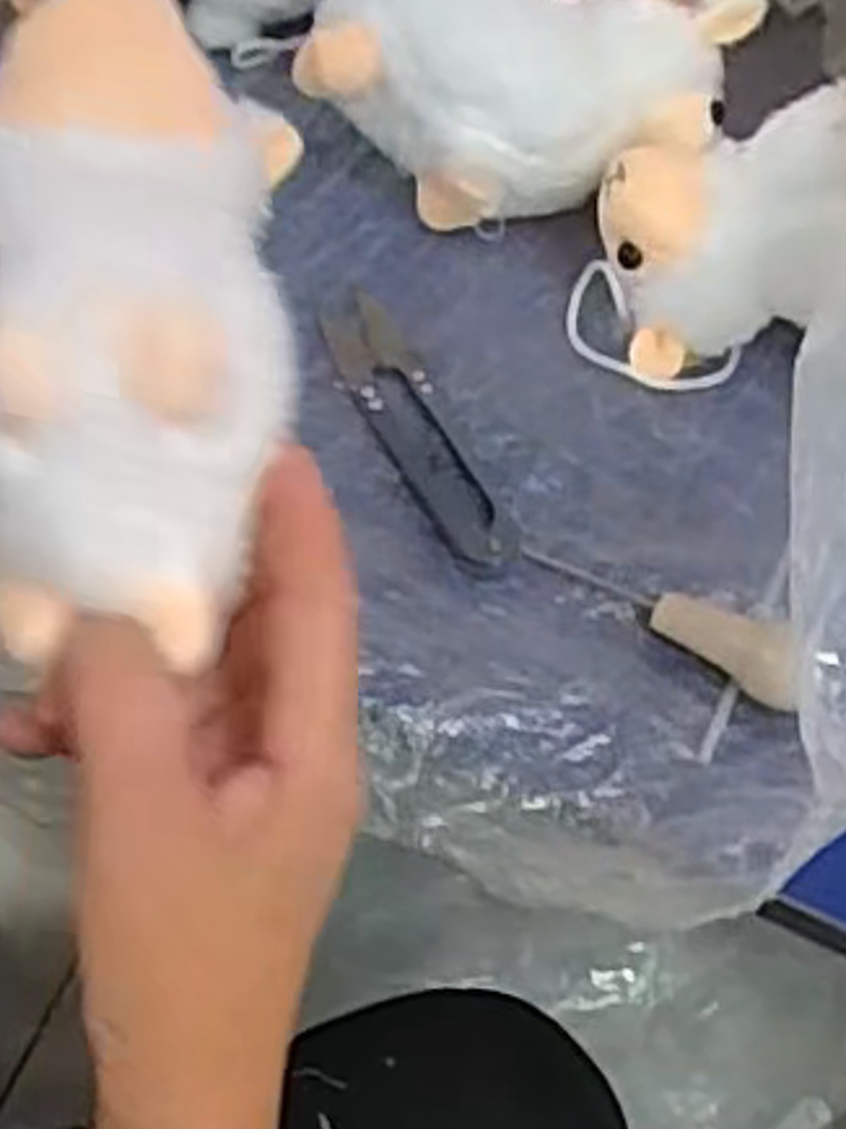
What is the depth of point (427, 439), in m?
0.418
